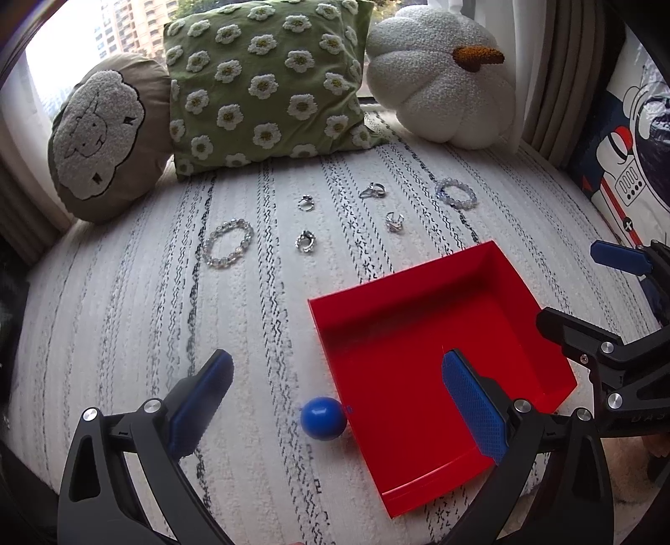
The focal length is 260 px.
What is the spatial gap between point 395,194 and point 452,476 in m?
0.352

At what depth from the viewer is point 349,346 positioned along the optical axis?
232 mm

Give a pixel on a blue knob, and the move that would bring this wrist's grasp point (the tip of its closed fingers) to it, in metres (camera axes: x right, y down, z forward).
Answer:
[323, 418], offset (-0.007, 0.061, 0.028)

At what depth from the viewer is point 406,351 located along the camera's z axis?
0.226 m

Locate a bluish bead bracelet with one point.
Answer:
(455,193)

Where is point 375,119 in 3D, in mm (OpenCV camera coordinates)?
(98, -370, 512)

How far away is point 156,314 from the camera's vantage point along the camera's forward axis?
260mm

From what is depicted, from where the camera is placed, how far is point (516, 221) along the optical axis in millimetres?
321

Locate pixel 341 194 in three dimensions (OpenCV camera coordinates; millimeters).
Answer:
(10, -120, 355)

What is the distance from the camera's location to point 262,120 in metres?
0.344

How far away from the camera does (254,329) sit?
0.248 meters

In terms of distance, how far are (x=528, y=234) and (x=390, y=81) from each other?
1.170ft

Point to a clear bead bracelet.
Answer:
(228, 243)

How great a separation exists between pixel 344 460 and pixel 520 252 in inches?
13.11

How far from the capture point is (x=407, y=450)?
0.176m

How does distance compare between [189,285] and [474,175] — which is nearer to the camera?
[189,285]

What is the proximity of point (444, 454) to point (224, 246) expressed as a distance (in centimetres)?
33.8

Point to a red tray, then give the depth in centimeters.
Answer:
(419, 336), 23.4 centimeters

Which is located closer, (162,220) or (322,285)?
(322,285)

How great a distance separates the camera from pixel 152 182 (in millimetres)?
392

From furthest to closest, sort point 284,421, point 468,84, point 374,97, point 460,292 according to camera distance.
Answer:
point 374,97 → point 468,84 → point 460,292 → point 284,421
